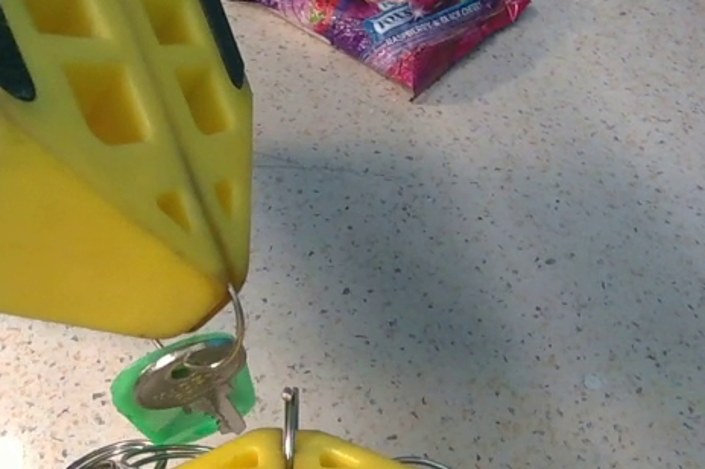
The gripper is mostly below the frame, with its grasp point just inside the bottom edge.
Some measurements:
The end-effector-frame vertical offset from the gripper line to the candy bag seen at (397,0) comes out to 43 millimetres up.
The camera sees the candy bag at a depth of 380 millimetres.
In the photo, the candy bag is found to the right of the gripper.
